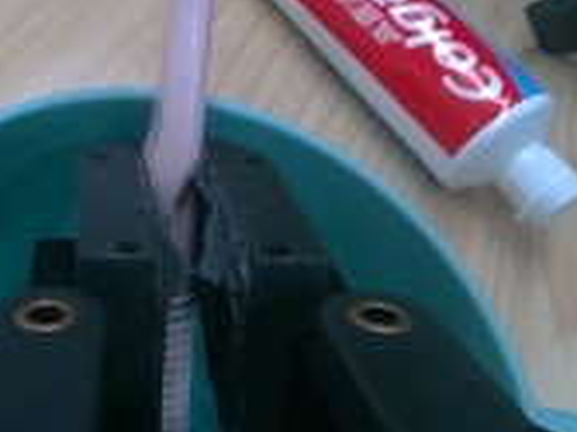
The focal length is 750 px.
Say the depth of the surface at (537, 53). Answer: 29.9 cm
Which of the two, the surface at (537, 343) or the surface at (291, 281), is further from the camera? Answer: the surface at (537, 343)
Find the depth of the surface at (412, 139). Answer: 23.7 cm
